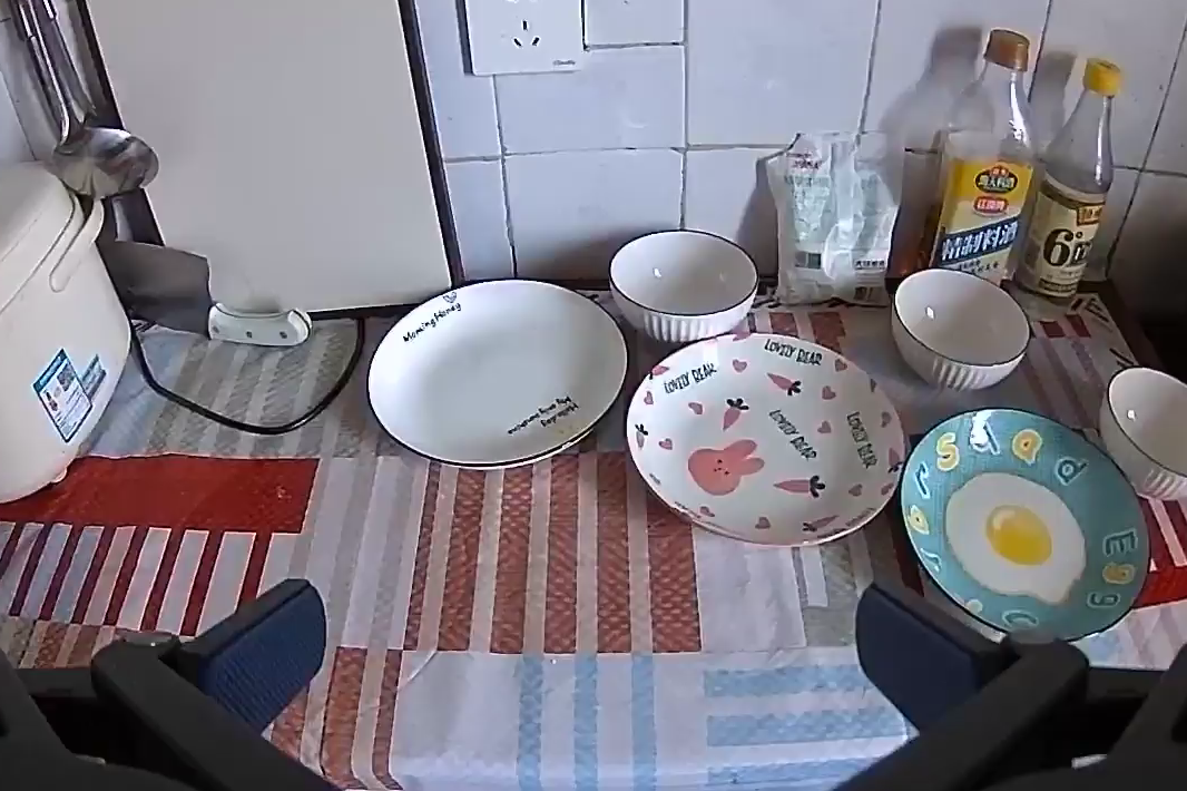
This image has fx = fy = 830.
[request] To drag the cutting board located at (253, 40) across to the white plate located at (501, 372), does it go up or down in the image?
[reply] down
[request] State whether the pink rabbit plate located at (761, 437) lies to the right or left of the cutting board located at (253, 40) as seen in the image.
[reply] right
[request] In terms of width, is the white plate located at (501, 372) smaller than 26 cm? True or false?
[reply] True
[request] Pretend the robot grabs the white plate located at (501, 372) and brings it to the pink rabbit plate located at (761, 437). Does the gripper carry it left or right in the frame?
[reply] right
